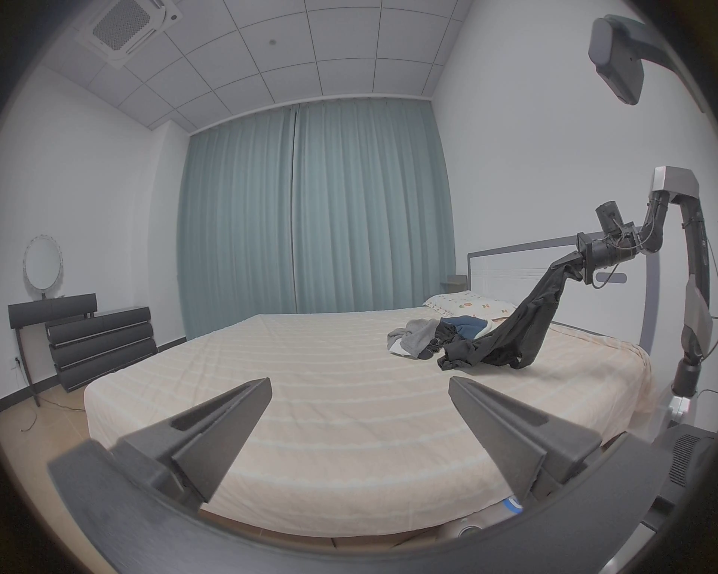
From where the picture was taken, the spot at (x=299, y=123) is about 181 centimetres away.
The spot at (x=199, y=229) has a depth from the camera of 189 centimetres.
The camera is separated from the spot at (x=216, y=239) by 190 centimetres.
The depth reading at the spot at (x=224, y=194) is 186 centimetres.
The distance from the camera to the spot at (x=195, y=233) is 190 centimetres.
